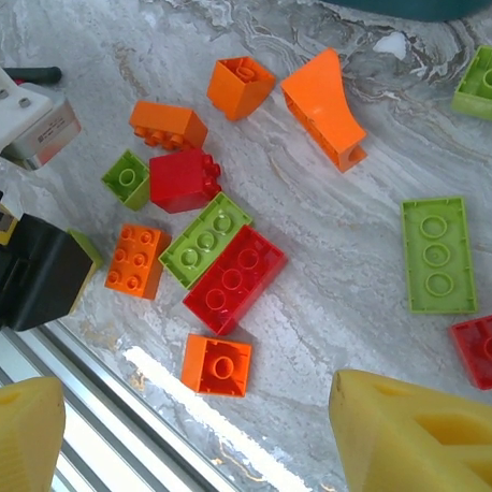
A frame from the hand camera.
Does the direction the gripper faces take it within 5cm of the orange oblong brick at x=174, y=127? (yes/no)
Yes.
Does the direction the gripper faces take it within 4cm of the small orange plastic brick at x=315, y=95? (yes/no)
No.
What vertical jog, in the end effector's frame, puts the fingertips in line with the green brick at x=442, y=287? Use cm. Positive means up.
-5.0
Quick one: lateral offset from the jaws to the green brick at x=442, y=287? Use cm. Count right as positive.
+13.5
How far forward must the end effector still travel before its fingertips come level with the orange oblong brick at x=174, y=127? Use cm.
22.4
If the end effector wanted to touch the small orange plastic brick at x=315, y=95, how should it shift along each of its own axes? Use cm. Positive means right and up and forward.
(+7.5, +4.0, +19.8)
